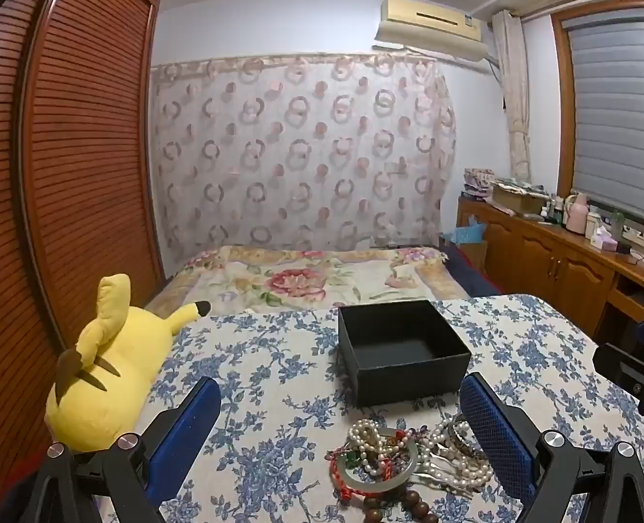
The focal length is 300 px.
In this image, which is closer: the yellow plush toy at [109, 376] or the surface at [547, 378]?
the surface at [547, 378]
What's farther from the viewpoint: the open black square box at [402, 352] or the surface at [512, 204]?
the surface at [512, 204]
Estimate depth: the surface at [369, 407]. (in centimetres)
28.6 cm
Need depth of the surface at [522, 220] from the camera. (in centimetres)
150.4 cm
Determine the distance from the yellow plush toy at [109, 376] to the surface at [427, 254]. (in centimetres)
149.9 cm
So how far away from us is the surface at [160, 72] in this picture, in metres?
1.697 m
